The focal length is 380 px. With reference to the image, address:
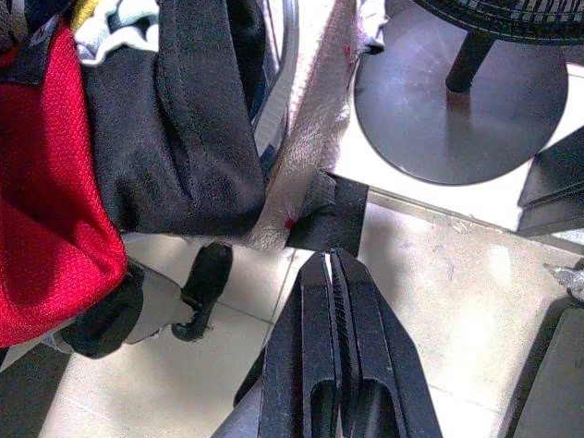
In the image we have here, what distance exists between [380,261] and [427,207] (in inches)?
5.10

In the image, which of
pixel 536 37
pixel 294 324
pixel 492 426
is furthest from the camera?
pixel 492 426

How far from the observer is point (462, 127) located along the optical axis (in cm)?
64.1

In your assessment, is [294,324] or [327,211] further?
[327,211]

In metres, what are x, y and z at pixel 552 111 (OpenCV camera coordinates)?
(0.435, -0.180, 0.619)

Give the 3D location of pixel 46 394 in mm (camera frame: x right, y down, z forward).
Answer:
(-490, 349, 742)

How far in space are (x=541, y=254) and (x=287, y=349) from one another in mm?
714

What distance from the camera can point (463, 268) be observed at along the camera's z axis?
2.163 feet

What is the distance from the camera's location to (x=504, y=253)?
651 mm

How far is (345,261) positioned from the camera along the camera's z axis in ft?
0.313

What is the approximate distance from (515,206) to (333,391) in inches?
27.38

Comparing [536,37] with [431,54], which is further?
[431,54]

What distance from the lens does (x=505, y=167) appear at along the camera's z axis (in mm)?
643

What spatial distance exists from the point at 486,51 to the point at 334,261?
0.620 m

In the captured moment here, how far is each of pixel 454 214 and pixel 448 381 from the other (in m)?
0.291

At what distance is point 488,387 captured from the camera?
63.9cm

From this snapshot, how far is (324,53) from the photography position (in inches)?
16.59

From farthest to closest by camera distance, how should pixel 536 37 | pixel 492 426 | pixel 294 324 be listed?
pixel 492 426
pixel 536 37
pixel 294 324

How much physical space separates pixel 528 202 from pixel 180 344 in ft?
2.252

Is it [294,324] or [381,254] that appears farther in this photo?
[381,254]

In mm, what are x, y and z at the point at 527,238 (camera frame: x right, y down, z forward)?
(420, 35, 664)

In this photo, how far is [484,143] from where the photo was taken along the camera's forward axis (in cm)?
63.9

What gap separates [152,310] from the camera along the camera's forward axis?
16.87 inches
